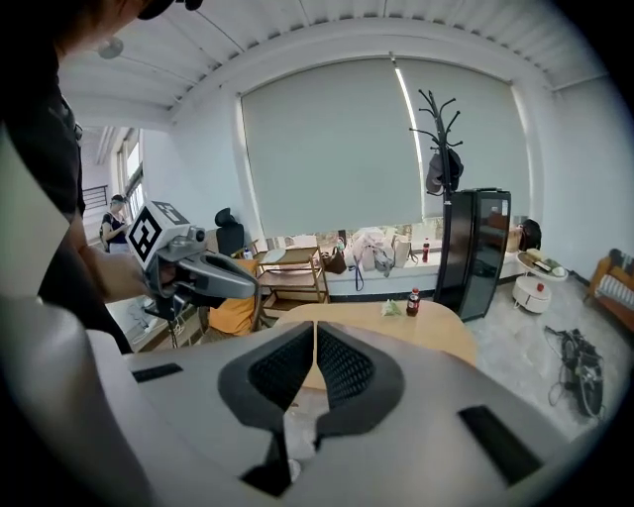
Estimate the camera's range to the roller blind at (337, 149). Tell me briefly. Roughly 1.25 m.
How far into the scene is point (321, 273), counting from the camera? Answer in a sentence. I'd estimate 1.43 m.
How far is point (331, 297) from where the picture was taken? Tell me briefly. Looks like 1.56 m.
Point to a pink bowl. I can't find the pink bowl in this picture.
